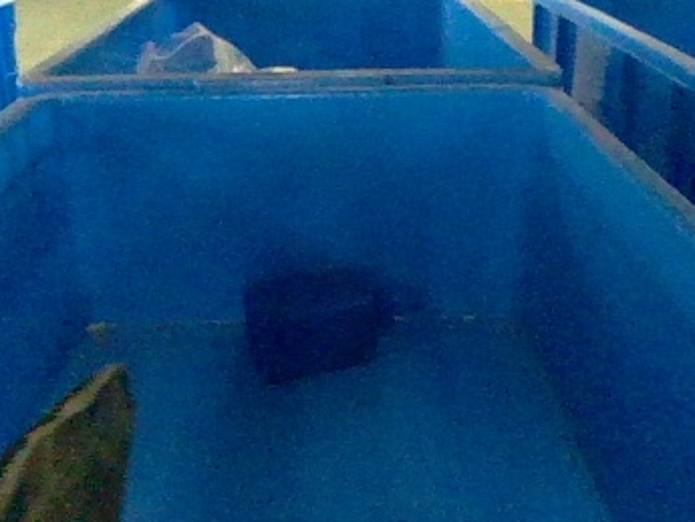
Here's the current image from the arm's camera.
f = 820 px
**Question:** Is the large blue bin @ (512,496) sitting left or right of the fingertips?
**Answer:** Right, that's it.

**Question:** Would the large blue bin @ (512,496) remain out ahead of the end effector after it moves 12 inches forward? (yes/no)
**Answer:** no

